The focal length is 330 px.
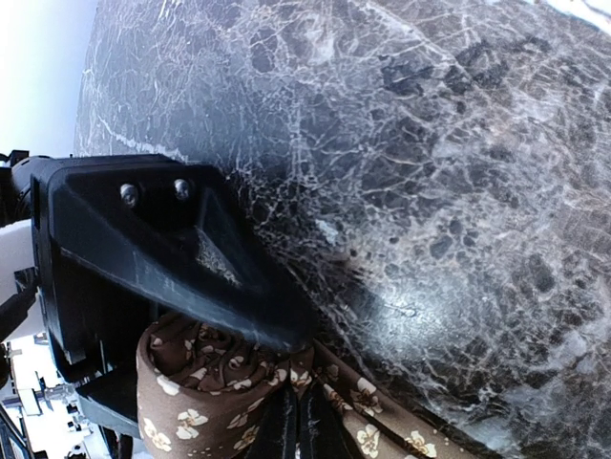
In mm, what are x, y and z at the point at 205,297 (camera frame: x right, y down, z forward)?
(-21, 16, 73)

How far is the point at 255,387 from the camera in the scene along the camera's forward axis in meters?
0.074

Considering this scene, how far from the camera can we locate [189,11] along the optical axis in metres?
0.142

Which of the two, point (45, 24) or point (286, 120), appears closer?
point (286, 120)

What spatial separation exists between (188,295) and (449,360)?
0.063 m

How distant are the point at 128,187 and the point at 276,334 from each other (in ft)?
0.209

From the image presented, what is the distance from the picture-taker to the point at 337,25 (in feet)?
0.260

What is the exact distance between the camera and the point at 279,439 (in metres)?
0.064

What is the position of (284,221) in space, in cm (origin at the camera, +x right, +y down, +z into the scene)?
(-0.4, -0.3, 10.2)

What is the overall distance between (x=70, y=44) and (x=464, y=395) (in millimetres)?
701

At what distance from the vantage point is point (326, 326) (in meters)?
0.093

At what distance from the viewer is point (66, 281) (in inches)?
3.48

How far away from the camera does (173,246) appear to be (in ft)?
0.265

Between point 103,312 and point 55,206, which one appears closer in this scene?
point 55,206

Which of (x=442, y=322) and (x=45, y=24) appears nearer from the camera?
(x=442, y=322)

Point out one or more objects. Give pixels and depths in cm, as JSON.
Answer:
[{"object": "roll", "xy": [192, 406], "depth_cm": 6.6}]

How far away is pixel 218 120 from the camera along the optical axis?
4.92 inches

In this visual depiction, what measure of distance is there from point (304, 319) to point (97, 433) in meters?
1.128
